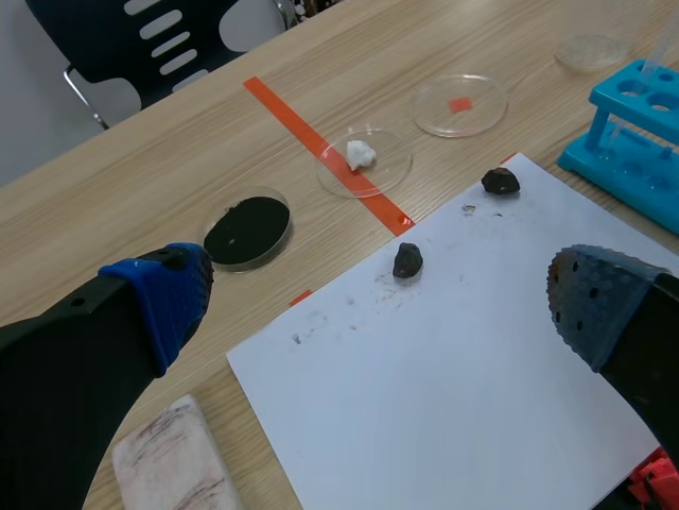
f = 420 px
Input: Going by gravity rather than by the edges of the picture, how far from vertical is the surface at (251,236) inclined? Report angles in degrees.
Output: 88
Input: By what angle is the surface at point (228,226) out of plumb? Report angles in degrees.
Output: 88
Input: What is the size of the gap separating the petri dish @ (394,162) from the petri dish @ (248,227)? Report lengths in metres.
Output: 0.038
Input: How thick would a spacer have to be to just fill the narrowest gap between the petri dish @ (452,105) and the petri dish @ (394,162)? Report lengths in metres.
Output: 0.022
